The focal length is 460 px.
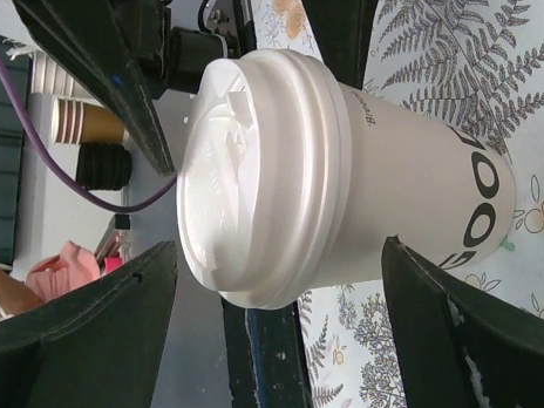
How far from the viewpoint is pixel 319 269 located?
142mm

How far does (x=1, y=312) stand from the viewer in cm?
81.4

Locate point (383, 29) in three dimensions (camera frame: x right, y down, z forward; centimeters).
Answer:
(6.8, -10.6, 27.4)

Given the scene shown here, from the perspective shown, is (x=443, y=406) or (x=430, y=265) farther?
(x=430, y=265)

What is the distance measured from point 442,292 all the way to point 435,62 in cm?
17.4

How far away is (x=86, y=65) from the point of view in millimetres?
164

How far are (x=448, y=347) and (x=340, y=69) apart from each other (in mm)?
148

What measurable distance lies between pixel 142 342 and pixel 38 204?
7.864ft

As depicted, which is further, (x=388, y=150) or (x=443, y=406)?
(x=388, y=150)

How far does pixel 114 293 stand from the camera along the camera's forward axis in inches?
3.89

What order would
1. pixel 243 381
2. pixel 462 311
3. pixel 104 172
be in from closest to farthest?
1. pixel 462 311
2. pixel 243 381
3. pixel 104 172

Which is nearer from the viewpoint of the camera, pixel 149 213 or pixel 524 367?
pixel 524 367

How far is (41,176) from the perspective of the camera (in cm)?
228.5

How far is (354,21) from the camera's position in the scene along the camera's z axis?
7.31 inches

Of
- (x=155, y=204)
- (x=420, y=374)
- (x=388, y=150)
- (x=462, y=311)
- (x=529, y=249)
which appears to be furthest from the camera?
(x=155, y=204)

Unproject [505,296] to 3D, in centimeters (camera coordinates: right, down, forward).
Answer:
(10.1, 4.0, 19.5)

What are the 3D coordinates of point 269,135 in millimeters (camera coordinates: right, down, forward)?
(-1, -19, 125)

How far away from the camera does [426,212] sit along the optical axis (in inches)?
6.28

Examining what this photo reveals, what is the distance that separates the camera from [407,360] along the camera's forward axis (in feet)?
0.39

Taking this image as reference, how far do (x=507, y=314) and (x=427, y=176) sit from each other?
0.257ft

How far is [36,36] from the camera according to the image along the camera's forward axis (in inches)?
6.84

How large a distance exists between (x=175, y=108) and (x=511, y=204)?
526 millimetres

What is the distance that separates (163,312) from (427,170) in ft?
0.32
